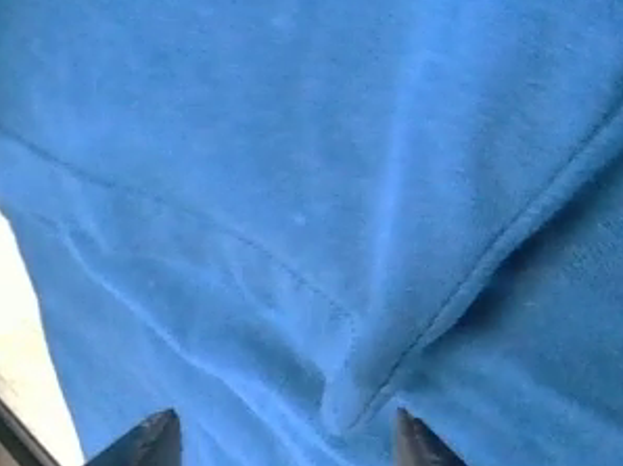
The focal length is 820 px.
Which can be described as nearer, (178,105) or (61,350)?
(178,105)

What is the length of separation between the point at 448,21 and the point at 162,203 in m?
0.085

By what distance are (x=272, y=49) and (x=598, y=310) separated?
73 mm

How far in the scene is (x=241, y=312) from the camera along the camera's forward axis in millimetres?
216

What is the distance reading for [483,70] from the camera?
0.128 m

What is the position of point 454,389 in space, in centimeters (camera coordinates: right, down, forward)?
(3.0, 3.3, 17.0)

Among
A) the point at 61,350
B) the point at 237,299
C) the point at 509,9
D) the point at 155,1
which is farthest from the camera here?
the point at 61,350

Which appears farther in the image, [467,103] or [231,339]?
[231,339]

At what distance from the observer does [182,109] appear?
0.550 ft

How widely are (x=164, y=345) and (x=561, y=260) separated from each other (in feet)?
0.493

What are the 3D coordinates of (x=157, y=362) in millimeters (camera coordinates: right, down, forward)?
(-50, 42, 266)

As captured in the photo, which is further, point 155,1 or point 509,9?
point 155,1

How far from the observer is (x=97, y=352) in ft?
0.988

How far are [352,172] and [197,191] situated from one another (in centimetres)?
3.9

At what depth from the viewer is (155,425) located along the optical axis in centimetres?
13.3

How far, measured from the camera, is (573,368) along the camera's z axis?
14.7 centimetres

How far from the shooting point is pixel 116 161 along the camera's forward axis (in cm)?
18.7

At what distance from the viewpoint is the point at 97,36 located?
172mm

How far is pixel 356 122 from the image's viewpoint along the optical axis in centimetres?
14.9

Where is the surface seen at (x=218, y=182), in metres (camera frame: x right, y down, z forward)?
(-0.019, -0.010, 0.172)

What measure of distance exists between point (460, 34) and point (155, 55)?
0.065 meters

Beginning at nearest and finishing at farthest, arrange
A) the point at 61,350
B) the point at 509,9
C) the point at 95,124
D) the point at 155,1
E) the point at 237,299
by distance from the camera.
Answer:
1. the point at 509,9
2. the point at 155,1
3. the point at 95,124
4. the point at 237,299
5. the point at 61,350
